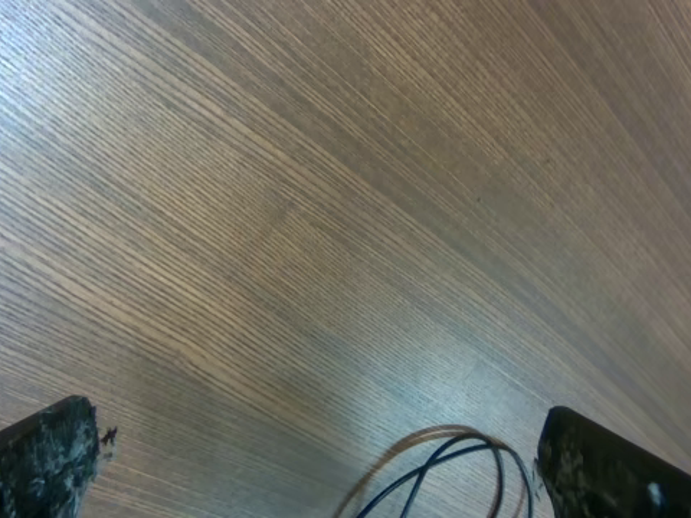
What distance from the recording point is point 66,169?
19.5 cm

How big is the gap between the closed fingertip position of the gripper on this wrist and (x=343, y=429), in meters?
0.194

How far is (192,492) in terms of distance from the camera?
0.247 m

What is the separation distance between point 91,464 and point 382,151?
0.664 feet

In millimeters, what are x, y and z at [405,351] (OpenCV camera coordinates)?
(36, 56, 284)

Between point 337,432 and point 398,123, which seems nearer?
point 398,123

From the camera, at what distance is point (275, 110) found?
8.91 inches

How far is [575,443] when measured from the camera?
0.085 metres

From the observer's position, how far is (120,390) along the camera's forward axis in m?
0.222

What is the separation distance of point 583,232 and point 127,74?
11.51 inches

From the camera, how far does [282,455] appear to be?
10.40 inches

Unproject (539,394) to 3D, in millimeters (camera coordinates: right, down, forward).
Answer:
(138, 97, 338)

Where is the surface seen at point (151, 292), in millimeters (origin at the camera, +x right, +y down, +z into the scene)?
(-93, 16, 219)

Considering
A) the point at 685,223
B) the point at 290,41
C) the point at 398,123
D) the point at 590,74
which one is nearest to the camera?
the point at 290,41

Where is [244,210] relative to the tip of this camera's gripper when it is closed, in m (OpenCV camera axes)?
(-0.045, -0.058, 0.134)

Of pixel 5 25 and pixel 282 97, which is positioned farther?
pixel 282 97

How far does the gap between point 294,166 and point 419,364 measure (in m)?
0.144

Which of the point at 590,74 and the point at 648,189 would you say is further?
the point at 648,189

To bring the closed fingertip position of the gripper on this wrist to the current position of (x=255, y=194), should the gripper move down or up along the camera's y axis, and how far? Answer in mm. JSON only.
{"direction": "up", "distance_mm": 66}

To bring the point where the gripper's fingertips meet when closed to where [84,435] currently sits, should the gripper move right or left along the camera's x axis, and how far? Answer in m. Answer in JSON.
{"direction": "left", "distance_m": 0.046}

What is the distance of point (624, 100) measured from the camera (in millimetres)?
316

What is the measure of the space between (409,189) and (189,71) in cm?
12.9

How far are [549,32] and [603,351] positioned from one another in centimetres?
22.9

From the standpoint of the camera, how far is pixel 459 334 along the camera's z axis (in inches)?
11.73

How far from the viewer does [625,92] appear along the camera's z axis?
31.5 centimetres

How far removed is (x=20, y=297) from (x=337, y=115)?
0.170 m

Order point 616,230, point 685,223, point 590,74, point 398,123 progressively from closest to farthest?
point 398,123, point 590,74, point 616,230, point 685,223
